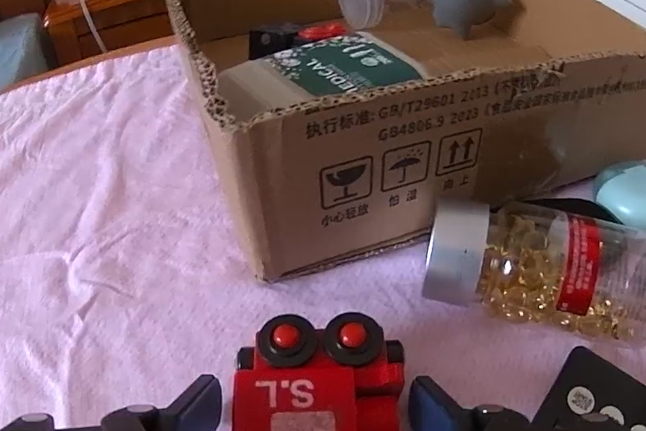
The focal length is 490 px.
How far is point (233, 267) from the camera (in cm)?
20.1
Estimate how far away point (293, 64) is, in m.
0.20
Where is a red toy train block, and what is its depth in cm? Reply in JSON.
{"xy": [315, 396], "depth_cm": 12.8}
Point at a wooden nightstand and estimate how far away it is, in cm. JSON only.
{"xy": [127, 7], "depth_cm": 70.7}
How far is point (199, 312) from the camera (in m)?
0.19
